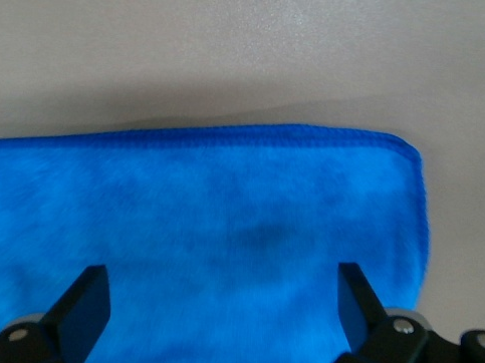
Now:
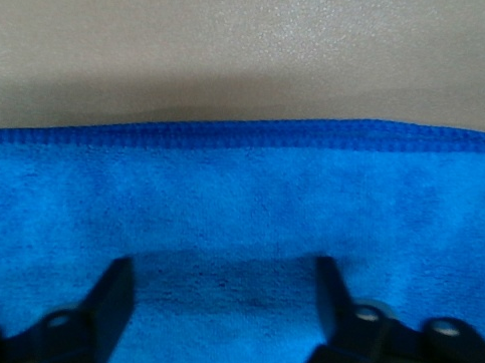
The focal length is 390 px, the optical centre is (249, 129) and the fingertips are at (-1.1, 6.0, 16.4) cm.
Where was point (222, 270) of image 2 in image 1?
[188, 239]
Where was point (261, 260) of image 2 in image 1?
[217, 230]
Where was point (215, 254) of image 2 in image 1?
[183, 226]
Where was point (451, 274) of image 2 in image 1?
[359, 238]
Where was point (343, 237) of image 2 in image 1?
[278, 212]
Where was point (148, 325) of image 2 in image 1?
[135, 282]
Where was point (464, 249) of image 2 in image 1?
[369, 219]
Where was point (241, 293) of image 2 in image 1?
[203, 256]
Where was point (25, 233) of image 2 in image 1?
[42, 214]
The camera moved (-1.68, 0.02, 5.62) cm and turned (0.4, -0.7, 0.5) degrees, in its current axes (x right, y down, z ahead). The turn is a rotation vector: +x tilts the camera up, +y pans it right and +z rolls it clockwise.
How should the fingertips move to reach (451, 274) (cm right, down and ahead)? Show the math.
Match in image 1: (359, 238)
Lens distortion: small
Without the rotation = (359, 238) rotated by (-0.4, 0.7, -0.5) degrees = (365, 240)
Parallax in x = 365 − 451 = -86 px
Pixels from centre = 365 − 249 = 116 px
Depth = (focal length × move right − pixels from centre × move ahead) ÷ parallax = (390 × (-1.68) − 116 × 5.62) ÷ (-86) = (-655.2 − 651.92) ÷ (-86) = -1307.12 ÷ (-86) = 15.2 cm
Right of the camera = (x − centre x) × depth ÷ focal length = (451 − 249) × 15.2 ÷ 390 = 7.9 cm
Down from the camera = (y − centre y) × depth ÷ focal length = (274 − 129) × 15.2 ÷ 390 = 5.7 cm
From the fingertips = (right, down, depth) − fingertips = (7.9, 5.7, 15.2) − (-1.1, 6.0, 16.4) = (9.0, -0.3, -1.2) cm
Between the fingers? no
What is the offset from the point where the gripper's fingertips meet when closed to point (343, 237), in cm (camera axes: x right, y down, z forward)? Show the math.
Match in image 1: (278, 212)
Lens distortion: small
Without the rotation = (278, 212) rotated by (-0.4, 0.7, -0.5) degrees = (284, 215)
Parallax in x = 284 − 343 = -59 px
Pixels from centre = 284 − 249 = 35 px
Depth = (focal length × move right − pixels from centre × move ahead) ÷ parallax = (390 × (-1.68) − 35 × 5.62) ÷ (-59) = (-655.2 − 196.7) ÷ (-59) = -851.9 ÷ (-59) = 14.4 cm
Right of the camera = (x − centre x) × depth ÷ focal length = (343 − 249) × 14.4 ÷ 390 = 3.5 cm
Down from the camera = (y − centre y) × depth ÷ focal length = (237 − 129) × 14.4 ÷ 390 = 4.0 cm
From the fingertips = (right, down, depth) − fingertips = (3.5, 4.0, 14.4) − (-1.1, 6.0, 16.4) = (4.6, -2.0, -2.0) cm
Between the fingers? no
